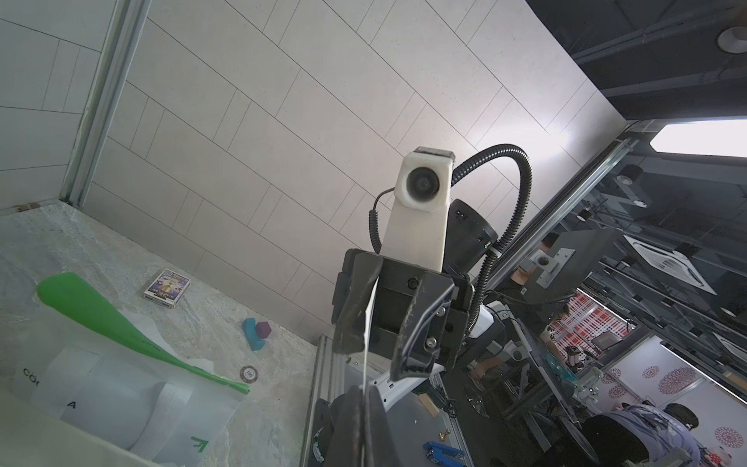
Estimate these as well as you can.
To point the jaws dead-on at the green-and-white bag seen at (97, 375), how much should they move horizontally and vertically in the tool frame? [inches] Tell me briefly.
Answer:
The gripper should go 9.6 inches left and 4.7 inches down.
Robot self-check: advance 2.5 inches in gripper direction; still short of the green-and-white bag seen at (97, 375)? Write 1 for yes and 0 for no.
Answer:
1
